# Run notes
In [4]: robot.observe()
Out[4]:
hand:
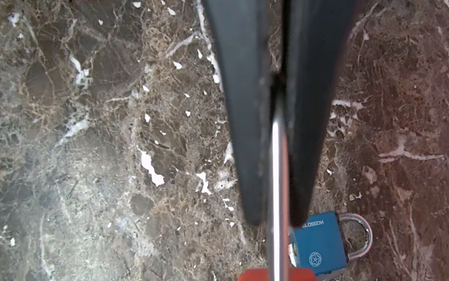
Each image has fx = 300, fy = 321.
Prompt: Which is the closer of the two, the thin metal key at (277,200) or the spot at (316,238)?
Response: thin metal key at (277,200)

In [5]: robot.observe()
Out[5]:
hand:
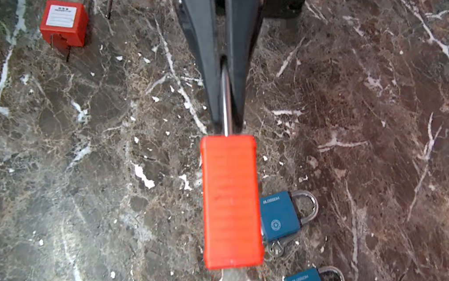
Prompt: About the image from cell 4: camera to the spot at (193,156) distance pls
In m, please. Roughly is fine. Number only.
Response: 0.26

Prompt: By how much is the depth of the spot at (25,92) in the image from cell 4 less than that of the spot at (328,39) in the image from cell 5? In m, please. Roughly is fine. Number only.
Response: 0.17

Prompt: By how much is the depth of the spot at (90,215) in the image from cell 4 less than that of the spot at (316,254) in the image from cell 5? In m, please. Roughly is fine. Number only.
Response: 0.06

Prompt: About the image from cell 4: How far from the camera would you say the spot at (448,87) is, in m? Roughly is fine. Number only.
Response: 0.29

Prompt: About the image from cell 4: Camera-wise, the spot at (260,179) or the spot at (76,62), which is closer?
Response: spot at (260,179)

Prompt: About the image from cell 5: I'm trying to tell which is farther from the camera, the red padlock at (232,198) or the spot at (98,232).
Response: spot at (98,232)

